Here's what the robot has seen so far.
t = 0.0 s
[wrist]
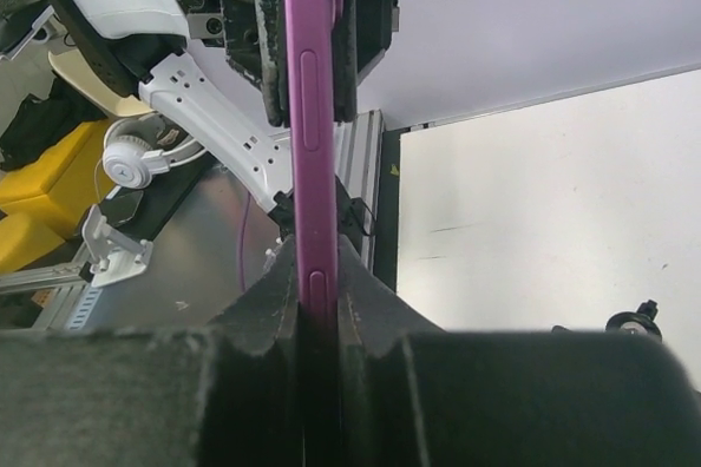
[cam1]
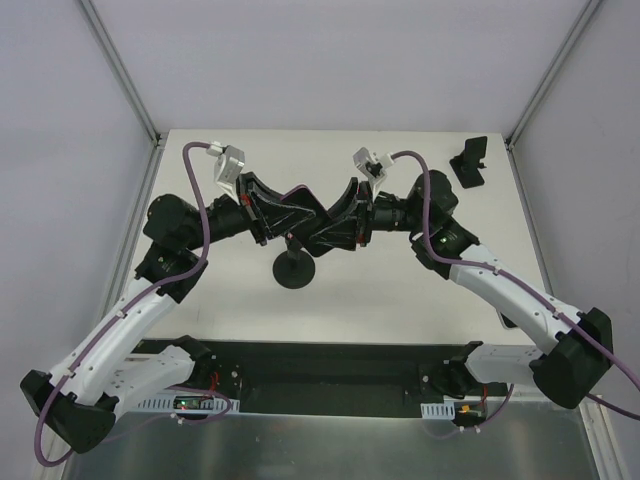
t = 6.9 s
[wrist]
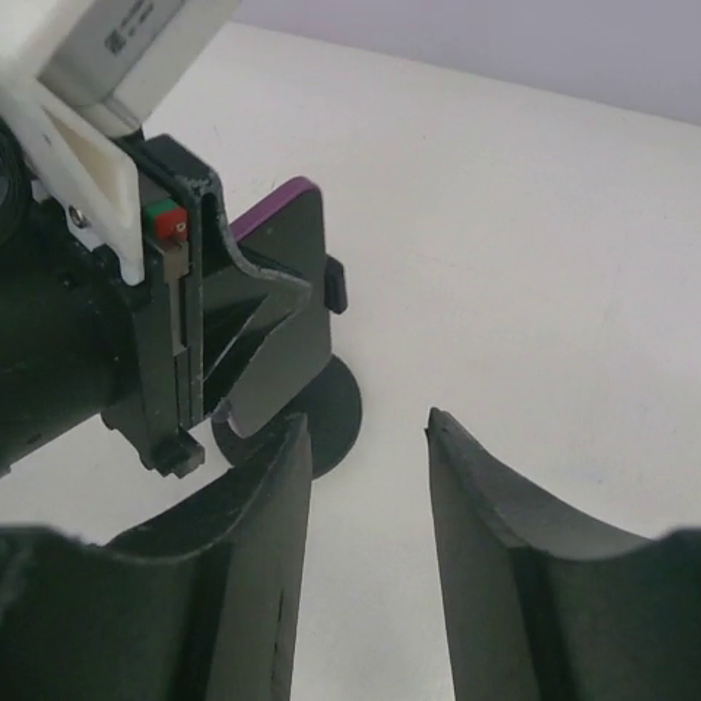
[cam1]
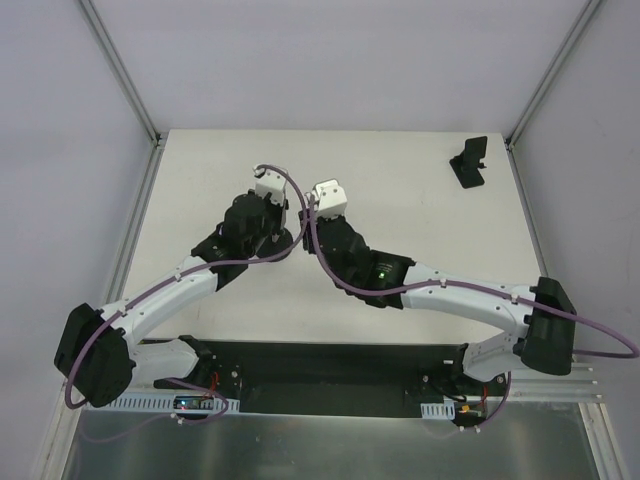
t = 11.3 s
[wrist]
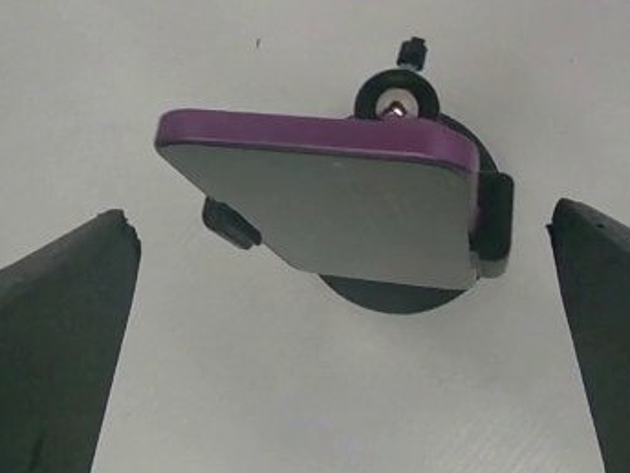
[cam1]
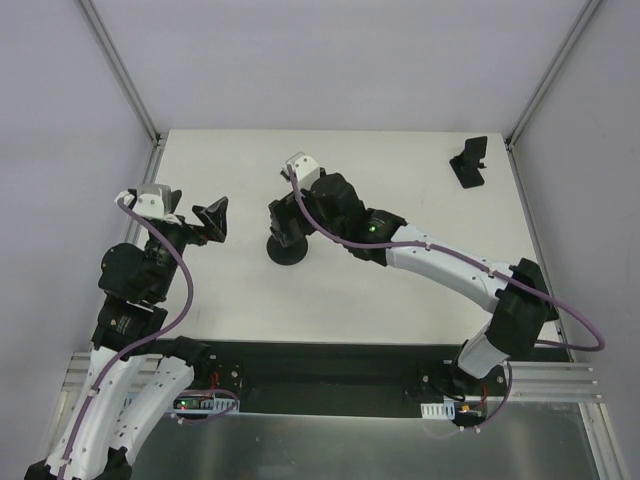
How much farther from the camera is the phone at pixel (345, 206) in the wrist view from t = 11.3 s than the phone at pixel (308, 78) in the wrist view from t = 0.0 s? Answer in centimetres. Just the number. 11.4
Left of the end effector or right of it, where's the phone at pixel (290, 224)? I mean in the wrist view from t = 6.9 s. left
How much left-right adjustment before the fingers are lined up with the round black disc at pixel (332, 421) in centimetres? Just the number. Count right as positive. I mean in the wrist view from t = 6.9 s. -2.9
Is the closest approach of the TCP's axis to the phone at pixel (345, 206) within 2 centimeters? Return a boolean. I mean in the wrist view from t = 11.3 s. False
